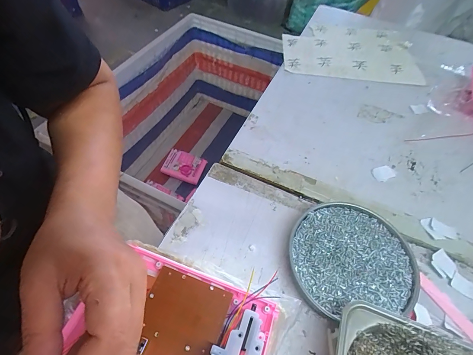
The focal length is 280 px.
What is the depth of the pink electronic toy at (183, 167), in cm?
117.8
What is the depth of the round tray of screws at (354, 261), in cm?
31.3
